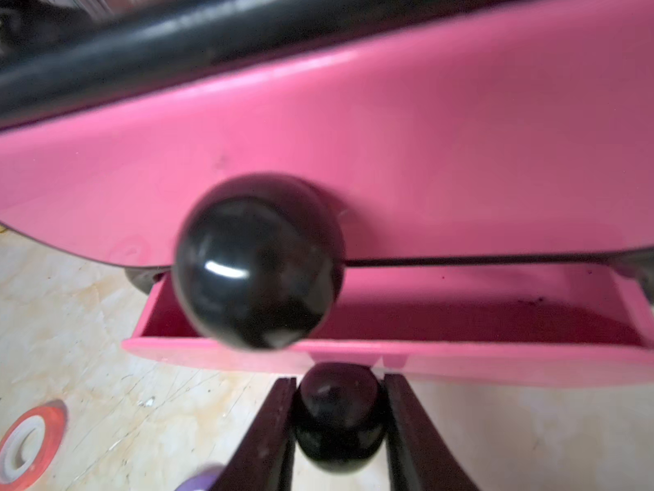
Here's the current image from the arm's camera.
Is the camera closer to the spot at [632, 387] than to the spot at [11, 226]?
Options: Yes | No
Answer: No
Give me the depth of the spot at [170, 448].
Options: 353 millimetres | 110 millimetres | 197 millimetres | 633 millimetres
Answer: 197 millimetres
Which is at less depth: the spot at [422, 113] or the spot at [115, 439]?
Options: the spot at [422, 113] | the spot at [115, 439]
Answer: the spot at [422, 113]
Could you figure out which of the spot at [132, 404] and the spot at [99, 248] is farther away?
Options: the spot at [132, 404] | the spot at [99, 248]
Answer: the spot at [132, 404]
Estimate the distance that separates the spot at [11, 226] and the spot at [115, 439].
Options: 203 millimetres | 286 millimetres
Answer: 203 millimetres
